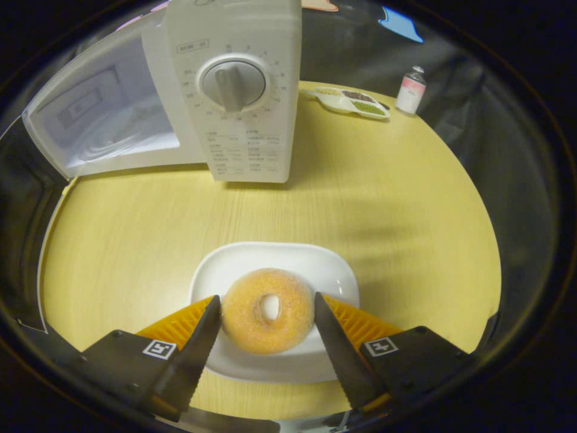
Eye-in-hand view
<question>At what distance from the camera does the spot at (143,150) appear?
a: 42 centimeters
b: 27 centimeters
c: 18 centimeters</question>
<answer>c</answer>
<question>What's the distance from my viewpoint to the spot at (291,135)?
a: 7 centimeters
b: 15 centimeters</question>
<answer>b</answer>
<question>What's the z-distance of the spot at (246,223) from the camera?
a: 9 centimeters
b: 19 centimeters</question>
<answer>b</answer>
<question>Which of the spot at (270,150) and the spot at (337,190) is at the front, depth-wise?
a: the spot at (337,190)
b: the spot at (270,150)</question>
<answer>b</answer>
